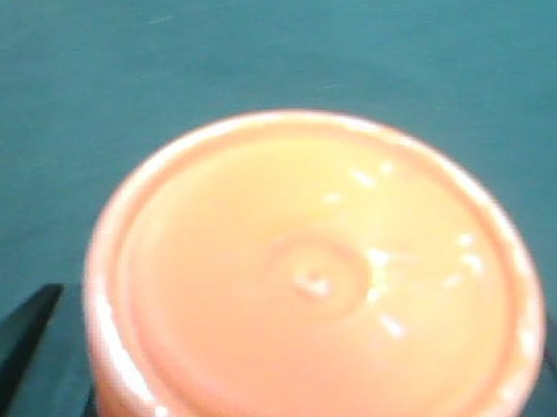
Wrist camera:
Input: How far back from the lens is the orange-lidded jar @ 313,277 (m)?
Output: 0.087 m.
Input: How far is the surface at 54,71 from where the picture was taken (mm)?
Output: 603 mm.
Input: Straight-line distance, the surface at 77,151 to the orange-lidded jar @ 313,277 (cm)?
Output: 49.1 cm.
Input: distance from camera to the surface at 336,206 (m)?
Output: 0.092 m.
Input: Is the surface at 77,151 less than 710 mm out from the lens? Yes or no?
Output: Yes.
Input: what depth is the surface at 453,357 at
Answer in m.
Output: 0.082 m.
